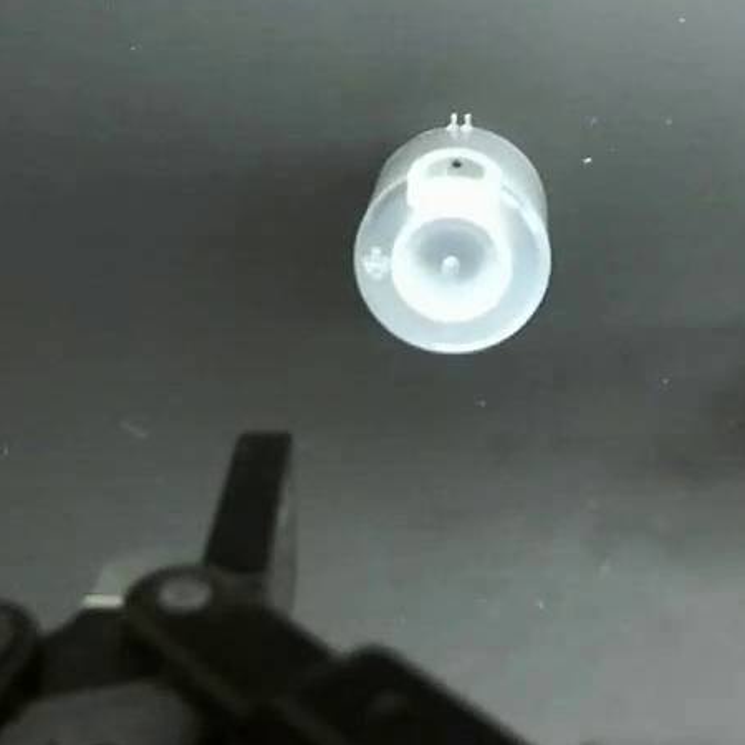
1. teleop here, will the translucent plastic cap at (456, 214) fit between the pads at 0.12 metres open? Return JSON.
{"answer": true}
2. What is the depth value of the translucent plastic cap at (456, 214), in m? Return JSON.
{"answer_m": 0.355}
